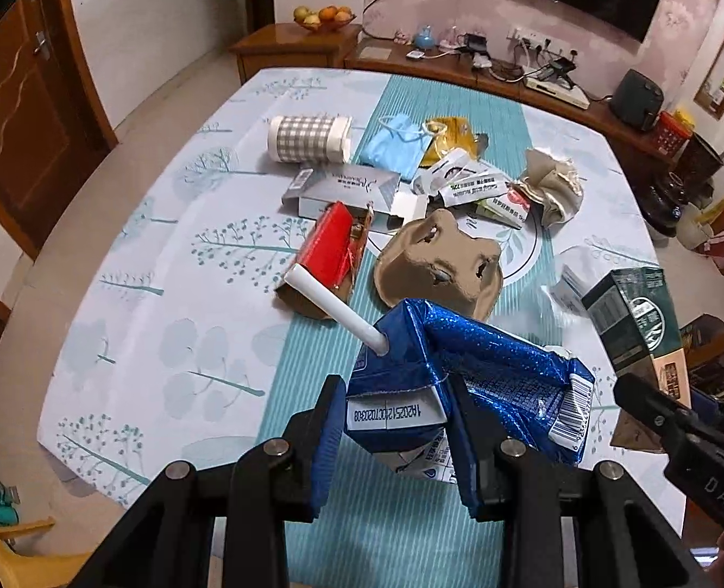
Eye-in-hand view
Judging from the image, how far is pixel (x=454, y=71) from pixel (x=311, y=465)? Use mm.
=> 1515 mm.
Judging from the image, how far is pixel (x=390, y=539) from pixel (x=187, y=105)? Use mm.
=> 2307 mm.
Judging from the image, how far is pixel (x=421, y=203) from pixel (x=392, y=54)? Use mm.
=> 1346 mm.
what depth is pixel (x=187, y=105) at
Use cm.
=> 166.0 cm.
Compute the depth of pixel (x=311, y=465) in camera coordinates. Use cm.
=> 7.2 cm.
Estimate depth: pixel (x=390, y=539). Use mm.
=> 177 mm.
